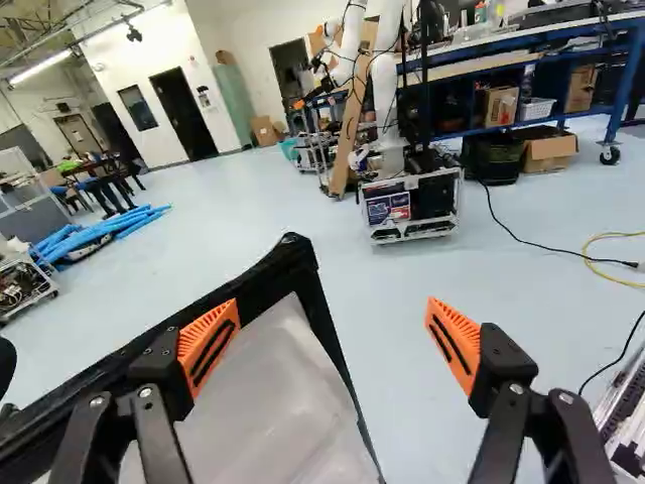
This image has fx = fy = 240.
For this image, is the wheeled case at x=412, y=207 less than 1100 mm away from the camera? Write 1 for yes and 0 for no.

0

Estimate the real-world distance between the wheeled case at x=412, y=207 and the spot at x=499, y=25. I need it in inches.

64.0 in

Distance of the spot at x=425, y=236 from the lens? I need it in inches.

58.9 in

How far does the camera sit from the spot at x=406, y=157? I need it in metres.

1.583 m

